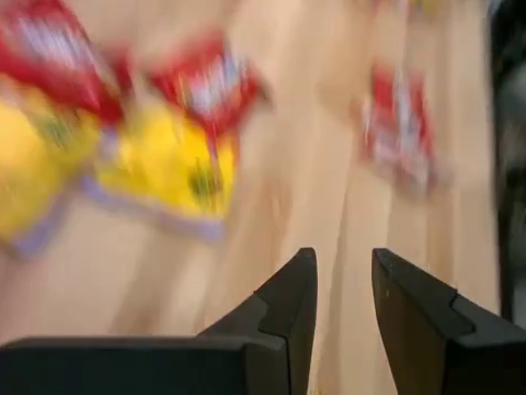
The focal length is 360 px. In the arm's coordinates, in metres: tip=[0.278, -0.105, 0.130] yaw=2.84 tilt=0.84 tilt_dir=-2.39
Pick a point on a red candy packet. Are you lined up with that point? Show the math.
Red candy packet: pixel (26, 43)
Going straight down, the gripper lands at: (223, 297)
Error right in the picture ~ -0.129 m
Error up in the picture ~ 0.131 m
Picture right, in the arm's axes = (cos(yaw), sin(yaw)) = (cos(2.84), sin(2.84)) = (-0.955, 0.297)
Picture up, in the arm's axes = (-sin(yaw), cos(yaw)) = (-0.297, -0.955)
Move = error right * picture right + error up * picture up = -0.129 * (-0.955, 0.297) + 0.131 * (-0.297, -0.955) = (0.084, -0.163) m
Target = tip + move = (0.278, -0.105) + (0.084, -0.163) = (0.362, -0.268) m
Distance to move = sqrt(0.084**2 + (-0.163)**2) = 0.183 m
Lined up (within 0.02 m)? 0.183 >= 0.02, so no
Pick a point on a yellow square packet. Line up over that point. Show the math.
Yellow square packet: pixel (29, 140)
Going straight down, the gripper lands at: (223, 297)
Error right in the picture ~ -0.113 m
Error up in the picture ~ 0.072 m
Picture right, in the arm's axes = (cos(yaw), sin(yaw)) = (cos(2.84), sin(2.84)) = (-0.955, 0.297)
Picture up, in the arm's axes = (-sin(yaw), cos(yaw)) = (-0.297, -0.955)
Move = error right * picture right + error up * picture up = -0.113 * (-0.955, 0.297) + 0.072 * (-0.297, -0.955) = (0.087, -0.102) m
Target = tip + move = (0.278, -0.105) + (0.087, -0.102) = (0.365, -0.207) m
Distance to move = sqrt(0.087**2 + (-0.102)**2) = 0.134 m
Already lined up (within 0.02 m)? 0.134 >= 0.02, so no
